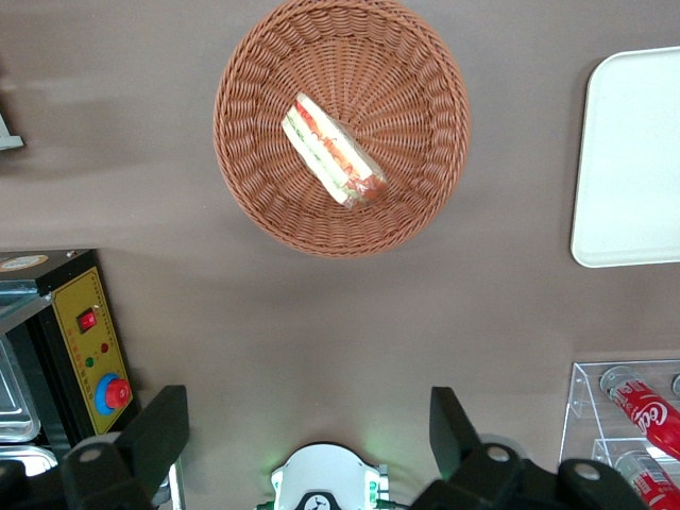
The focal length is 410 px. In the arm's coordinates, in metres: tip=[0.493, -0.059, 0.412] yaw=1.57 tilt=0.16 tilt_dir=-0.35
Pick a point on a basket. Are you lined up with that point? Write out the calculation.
Basket: at (367, 58)
Spot straight below the gripper: (348, 203)
Gap right in the image ≈ 0.025 m
Gap up in the image ≈ 0.174 m
Image right, in the arm's axes = (cos(yaw), sin(yaw)) = (cos(1.57), sin(1.57)) = (0.001, 1.000)
Image up, in the arm's axes = (-sin(yaw), cos(yaw)) = (-1.000, 0.001)
Move = gap right × image right + gap up × image up = 0.025 × (0.001, 1.000) + 0.174 × (-1.000, 0.001) = (-0.174, 0.025) m
Target = tip + move = (0.493, -0.059) + (-0.174, 0.025) = (0.319, -0.034) m
Length of the move = √((-0.174)² + 0.025²) = 0.176 m
Lined up (within 0.02 m)? 0.176 ≥ 0.02, so no
